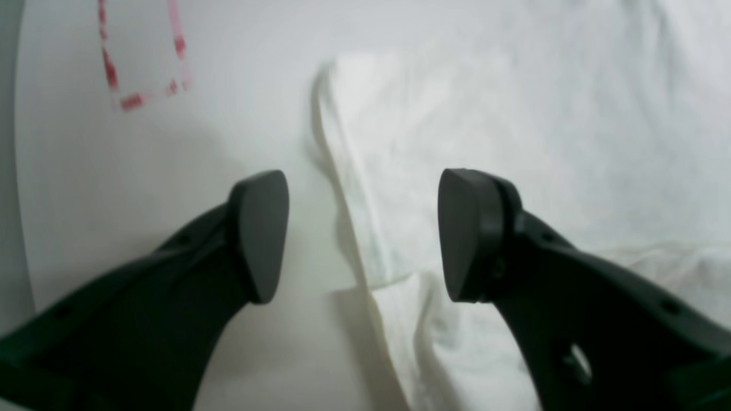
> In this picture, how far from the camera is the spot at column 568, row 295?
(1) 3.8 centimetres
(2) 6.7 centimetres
(2) 6.7 centimetres
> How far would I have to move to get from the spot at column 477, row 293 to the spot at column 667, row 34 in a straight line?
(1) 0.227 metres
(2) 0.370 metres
(1) 0.227 metres
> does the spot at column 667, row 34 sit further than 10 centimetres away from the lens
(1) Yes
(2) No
(1) Yes
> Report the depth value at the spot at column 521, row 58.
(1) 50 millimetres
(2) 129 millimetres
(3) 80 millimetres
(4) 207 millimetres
(4) 207 millimetres
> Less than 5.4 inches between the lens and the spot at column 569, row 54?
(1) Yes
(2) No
(2) No
